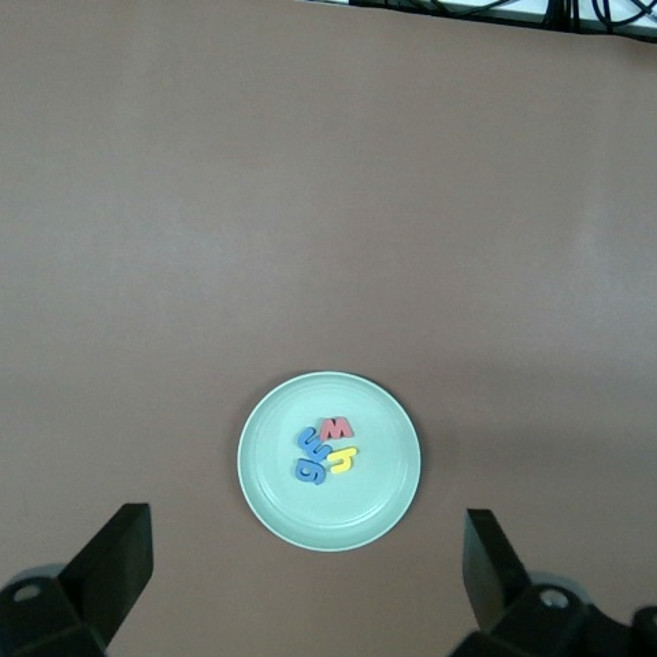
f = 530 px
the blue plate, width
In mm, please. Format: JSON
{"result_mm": 198}
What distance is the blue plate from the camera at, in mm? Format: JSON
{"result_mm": 598}
